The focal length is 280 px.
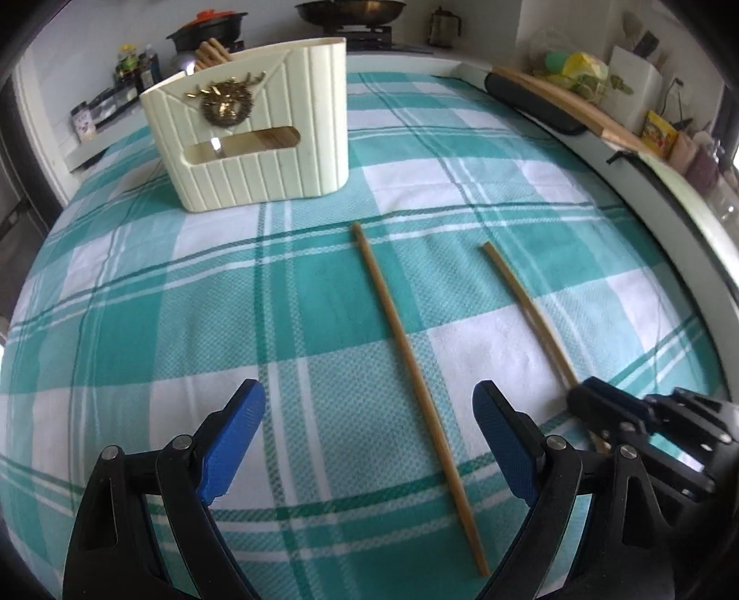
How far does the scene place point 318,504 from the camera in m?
0.107

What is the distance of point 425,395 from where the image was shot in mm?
134

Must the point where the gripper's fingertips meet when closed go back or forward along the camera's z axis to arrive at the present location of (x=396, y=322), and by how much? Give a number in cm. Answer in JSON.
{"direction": "forward", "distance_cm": 2.5}

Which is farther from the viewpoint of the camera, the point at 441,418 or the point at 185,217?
the point at 185,217

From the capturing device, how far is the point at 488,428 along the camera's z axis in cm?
9.2

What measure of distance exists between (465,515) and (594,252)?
0.241 m

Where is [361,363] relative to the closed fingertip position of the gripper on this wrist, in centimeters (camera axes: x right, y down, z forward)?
(-0.3, -0.5, 1.6)

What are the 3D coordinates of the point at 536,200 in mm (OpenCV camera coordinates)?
(167, -104, 233)

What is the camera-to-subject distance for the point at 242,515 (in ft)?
0.326

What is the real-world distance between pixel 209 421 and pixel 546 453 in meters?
0.106

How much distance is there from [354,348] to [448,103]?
0.455 m

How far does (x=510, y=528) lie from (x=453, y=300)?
13.7 centimetres

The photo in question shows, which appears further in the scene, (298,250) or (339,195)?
(339,195)

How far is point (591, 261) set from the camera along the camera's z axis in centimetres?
19.2

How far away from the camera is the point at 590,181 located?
0.276m

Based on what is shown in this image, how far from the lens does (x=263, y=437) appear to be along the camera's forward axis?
123 mm

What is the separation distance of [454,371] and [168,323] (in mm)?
180

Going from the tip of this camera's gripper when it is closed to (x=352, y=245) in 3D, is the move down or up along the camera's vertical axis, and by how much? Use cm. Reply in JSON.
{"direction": "up", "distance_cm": 7.5}

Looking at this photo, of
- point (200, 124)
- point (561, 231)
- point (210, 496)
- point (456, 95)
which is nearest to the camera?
point (210, 496)

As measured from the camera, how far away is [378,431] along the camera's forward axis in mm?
127

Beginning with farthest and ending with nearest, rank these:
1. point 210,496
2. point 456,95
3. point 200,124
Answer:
point 456,95, point 200,124, point 210,496

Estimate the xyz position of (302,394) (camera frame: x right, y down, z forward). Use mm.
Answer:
(-32, 45, 137)

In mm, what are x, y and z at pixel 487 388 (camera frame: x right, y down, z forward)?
(46, 32, 99)

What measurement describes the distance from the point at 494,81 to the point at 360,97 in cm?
28.2

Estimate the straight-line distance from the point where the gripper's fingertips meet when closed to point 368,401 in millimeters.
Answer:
14

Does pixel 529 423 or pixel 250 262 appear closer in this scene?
pixel 529 423

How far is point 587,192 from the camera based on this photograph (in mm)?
257
